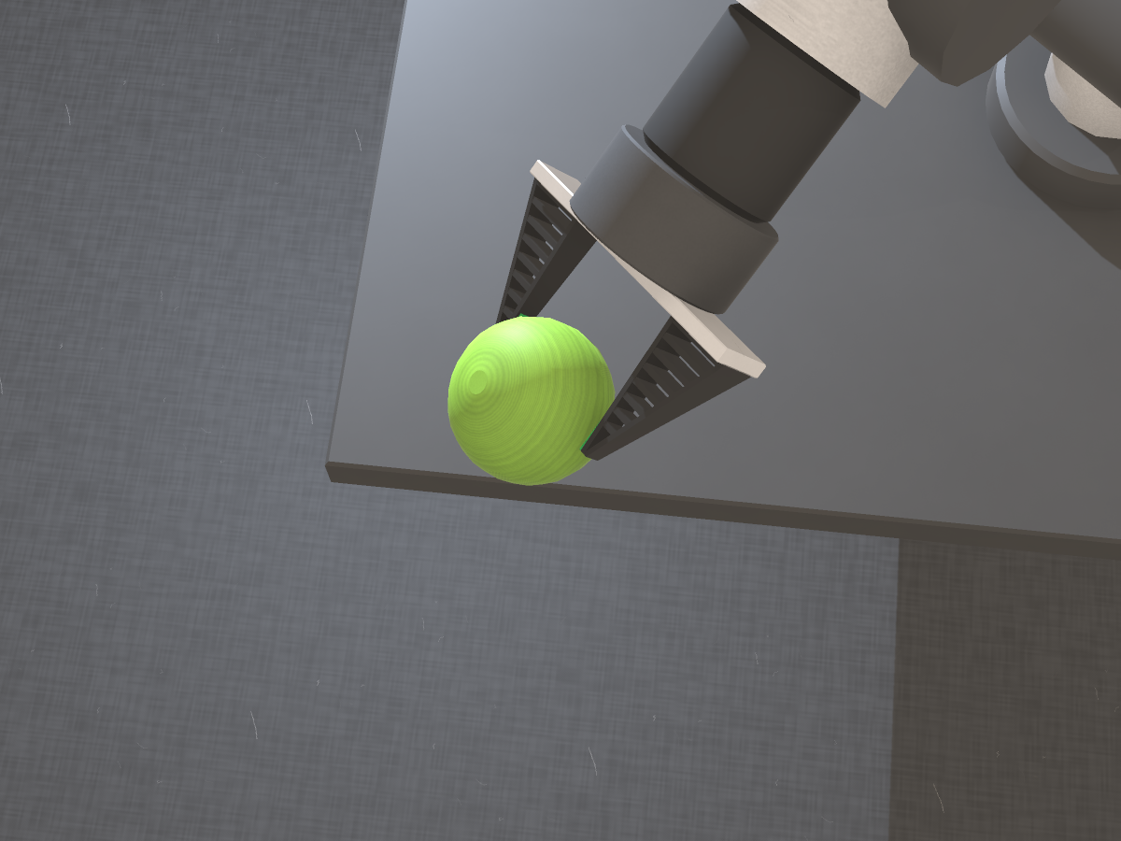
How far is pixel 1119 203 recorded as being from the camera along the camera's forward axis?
973 mm

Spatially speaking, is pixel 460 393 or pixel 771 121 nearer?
pixel 771 121

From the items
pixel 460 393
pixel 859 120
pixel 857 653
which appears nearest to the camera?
pixel 460 393

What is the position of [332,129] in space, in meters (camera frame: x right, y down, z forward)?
(-0.281, -0.358, 2.114)

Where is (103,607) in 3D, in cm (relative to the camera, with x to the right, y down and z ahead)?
(-50.2, 20.6, 188.6)

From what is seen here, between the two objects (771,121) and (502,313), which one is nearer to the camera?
(771,121)

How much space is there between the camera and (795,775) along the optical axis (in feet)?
5.930

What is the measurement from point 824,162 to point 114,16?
143.3cm

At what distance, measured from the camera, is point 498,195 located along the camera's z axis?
99.1 cm

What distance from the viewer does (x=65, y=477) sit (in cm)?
194.5

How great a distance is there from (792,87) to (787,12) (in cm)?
2.6

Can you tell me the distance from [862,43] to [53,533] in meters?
1.526

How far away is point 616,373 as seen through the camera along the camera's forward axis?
3.109ft

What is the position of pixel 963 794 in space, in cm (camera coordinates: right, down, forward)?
(42.2, 39.1, 179.8)

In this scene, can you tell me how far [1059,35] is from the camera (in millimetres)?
901

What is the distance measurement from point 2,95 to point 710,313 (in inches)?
68.36

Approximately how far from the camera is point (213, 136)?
211.2 centimetres

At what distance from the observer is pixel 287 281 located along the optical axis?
203.5 cm

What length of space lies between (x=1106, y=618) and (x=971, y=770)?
23.1 centimetres

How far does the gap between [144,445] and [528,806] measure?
1.972ft

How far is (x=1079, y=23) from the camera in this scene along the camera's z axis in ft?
2.913

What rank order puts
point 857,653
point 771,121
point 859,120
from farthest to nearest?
point 857,653 → point 859,120 → point 771,121
